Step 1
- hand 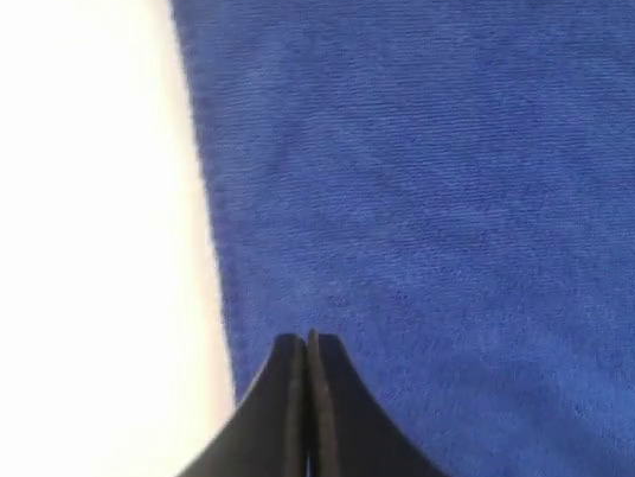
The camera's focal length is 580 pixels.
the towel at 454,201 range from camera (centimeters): 18.4
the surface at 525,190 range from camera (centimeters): 18.9
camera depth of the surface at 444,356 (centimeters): 18.9
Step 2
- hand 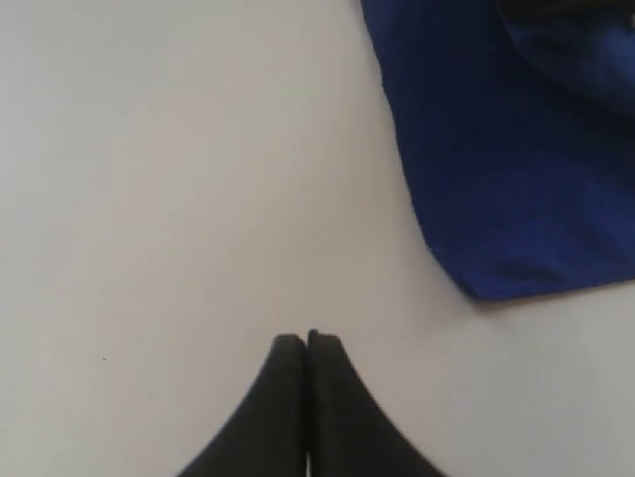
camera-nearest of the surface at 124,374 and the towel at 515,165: surface at 124,374
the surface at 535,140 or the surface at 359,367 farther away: surface at 535,140
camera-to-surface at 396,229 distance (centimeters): 33.0
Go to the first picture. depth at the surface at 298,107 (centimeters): 17.3
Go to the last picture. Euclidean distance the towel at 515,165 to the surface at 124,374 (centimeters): 24.3
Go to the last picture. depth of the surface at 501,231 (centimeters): 33.0
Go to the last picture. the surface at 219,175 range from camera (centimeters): 32.7
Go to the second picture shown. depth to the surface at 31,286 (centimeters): 29.2
